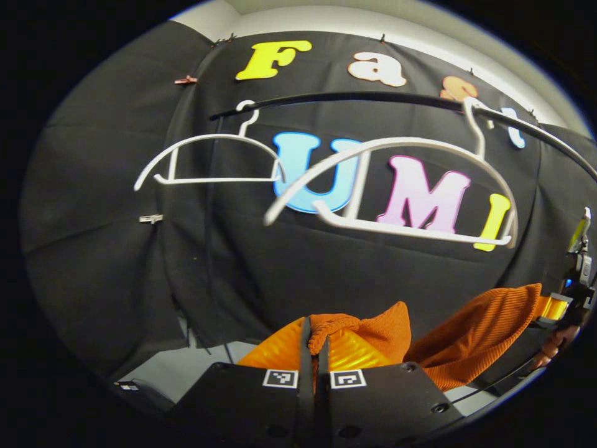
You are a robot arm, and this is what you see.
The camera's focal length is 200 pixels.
1. What distance is the black rail at (352, 98) from the camera at?
A. 20.2 centimetres
B. 41.8 centimetres
C. 86.6 centimetres
A. 20.2 centimetres
2. Who's closer to the camera, the spot at (262, 119) or the spot at (205, 188)?
A. the spot at (205, 188)
B. the spot at (262, 119)
B. the spot at (262, 119)
3. What depth would a depth sensor at the camera report for the spot at (252, 99)?
A. 60.6 centimetres
B. 117.8 centimetres
A. 60.6 centimetres
